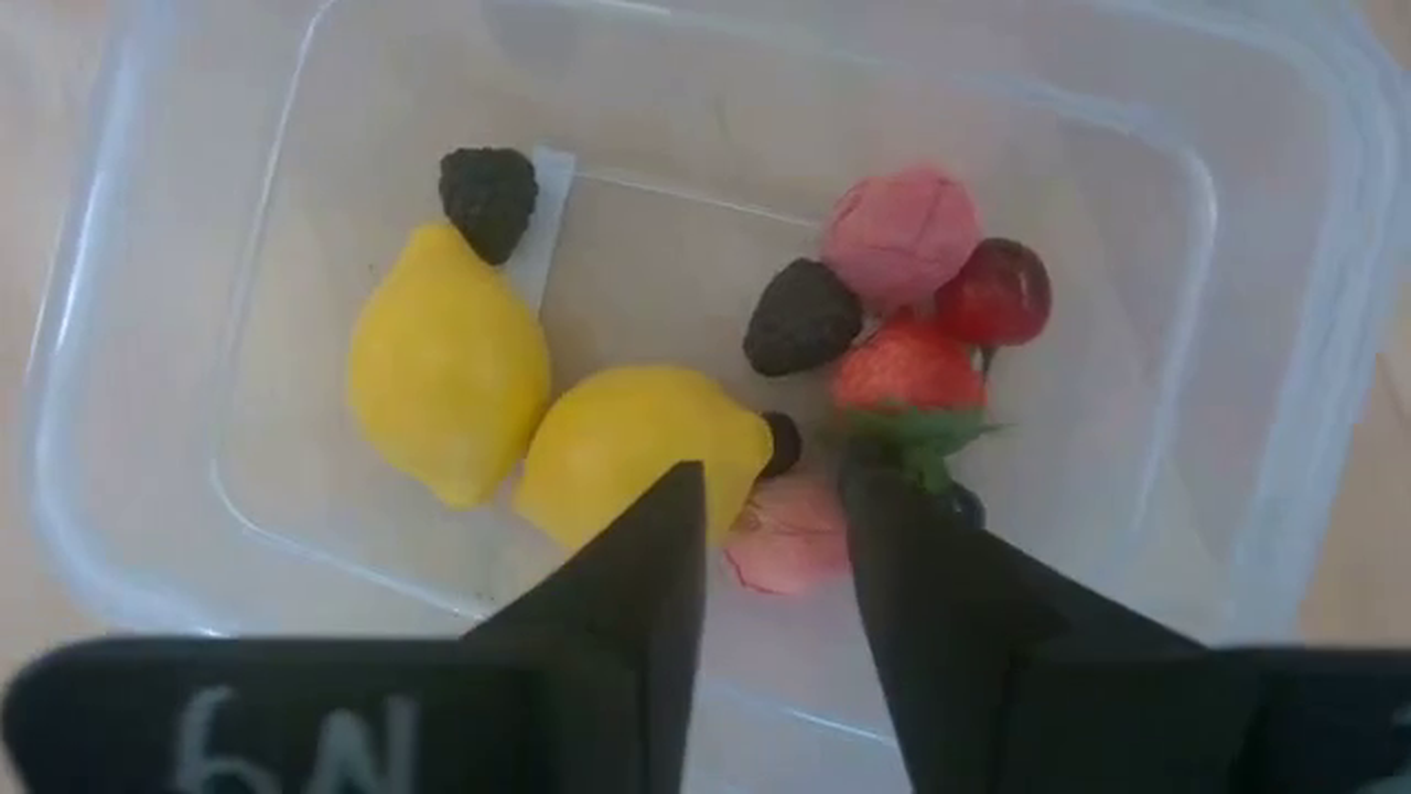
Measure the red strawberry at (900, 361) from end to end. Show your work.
Real span ~ 2.5 cm
Endpoints: (841, 361), (971, 361)
Apparent span = 971 - 841 = 130 px
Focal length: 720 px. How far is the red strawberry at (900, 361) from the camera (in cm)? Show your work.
Depth = focal length * real span / apparent span = 720 * 2.5 / 130 = 13.8 cm
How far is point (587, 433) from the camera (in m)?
0.130
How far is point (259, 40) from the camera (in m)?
0.187
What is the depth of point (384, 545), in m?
0.183
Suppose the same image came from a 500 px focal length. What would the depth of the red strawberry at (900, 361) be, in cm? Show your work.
Depth = focal length * real span / apparent span = 500 * 2.5 / 130 = 9.6 cm
